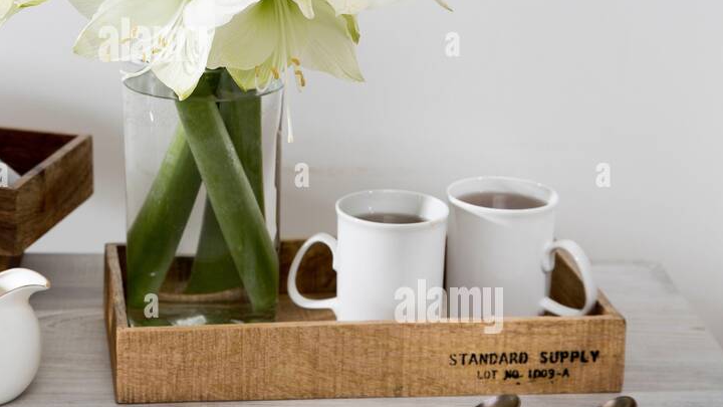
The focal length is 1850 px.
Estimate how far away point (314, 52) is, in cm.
131.3
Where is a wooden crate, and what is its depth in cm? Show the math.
Position in the image: (357, 351)
Opposite edges: (107, 343), (621, 351)
Apparent span = sqrt((621 - 107)^2 + (351 - 343)^2) = 514 px
Actual span ≈ 39.1 cm
Distance from the camera = focal length * actual span / apparent span = 1850 * 39.1 / 514 = 140.7 cm
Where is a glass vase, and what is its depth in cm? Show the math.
Position in the image: (201, 200)
Opposite edges: (199, 324), (209, 69)
Apparent span = sqrt((209 - 199)^2 + (324 - 69)^2) = 255 px
Actual span ≈ 19.7 cm
Distance from the camera = focal length * actual span / apparent span = 1850 * 19.7 / 255 = 142.9 cm
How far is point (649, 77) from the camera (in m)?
1.693
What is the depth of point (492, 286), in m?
1.456
